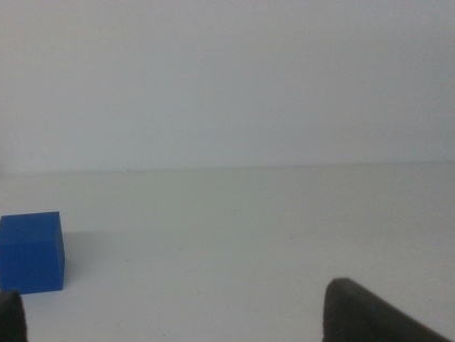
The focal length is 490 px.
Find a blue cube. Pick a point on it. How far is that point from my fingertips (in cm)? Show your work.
Where the fingertips would meet: pixel (183, 315), depth ≈ 11.9 cm
Blue cube: pixel (27, 242), depth ≈ 39.5 cm
Ahead = object depth - fingertip depth = 39.5 - 11.9 = 27.6 cm
Right of the fingertips ≈ -11.7 cm
Down from the fingertips ≈ 0.8 cm
Straight-line distance = sqrt(ahead^2 + right^2 + down^2) = sqrt(27.6^2 + (-11.7)^2 + 0.8^2) = 30.0 cm
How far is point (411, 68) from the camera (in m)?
0.597
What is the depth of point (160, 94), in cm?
61.1
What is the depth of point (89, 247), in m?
0.491
